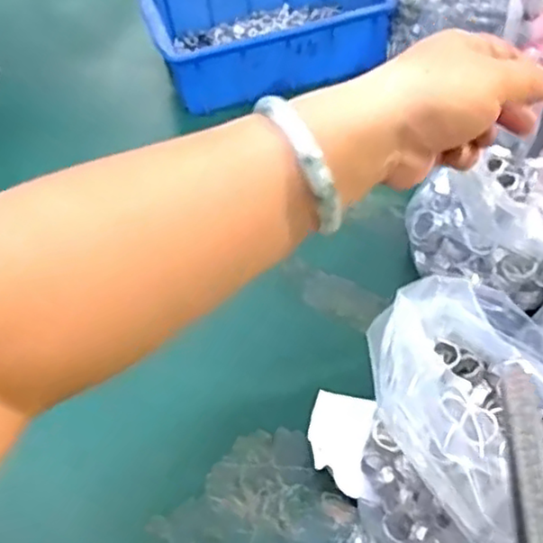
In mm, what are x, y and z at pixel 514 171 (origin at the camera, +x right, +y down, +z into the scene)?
(179, -73, 477)

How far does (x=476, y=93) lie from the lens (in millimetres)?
293

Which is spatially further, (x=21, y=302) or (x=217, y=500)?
(x=217, y=500)

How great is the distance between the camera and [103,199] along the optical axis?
0.27m

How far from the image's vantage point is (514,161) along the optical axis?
487 mm

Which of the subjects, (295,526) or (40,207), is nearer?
(40,207)

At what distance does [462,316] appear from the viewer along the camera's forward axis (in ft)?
1.27

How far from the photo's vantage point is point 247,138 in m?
0.29

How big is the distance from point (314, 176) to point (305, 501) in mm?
216

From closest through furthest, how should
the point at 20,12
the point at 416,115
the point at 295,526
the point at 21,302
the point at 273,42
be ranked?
the point at 21,302
the point at 416,115
the point at 295,526
the point at 273,42
the point at 20,12

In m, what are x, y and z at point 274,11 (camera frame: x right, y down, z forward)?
(0.005, -0.303, 0.790)

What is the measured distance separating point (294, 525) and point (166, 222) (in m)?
0.21

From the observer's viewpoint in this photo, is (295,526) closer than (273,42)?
Yes

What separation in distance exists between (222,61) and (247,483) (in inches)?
16.52

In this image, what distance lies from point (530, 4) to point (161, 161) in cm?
48.5

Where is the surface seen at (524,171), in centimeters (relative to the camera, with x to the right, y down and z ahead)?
(18.6, -7.3, 47.7)

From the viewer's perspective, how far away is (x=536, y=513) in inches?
8.54

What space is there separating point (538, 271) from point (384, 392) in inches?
6.59

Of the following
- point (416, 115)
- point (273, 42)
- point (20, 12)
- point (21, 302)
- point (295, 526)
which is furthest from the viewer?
point (20, 12)

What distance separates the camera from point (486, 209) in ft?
1.49

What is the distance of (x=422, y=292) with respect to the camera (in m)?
0.38

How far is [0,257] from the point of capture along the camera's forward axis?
250 millimetres

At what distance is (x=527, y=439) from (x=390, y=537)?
0.17m
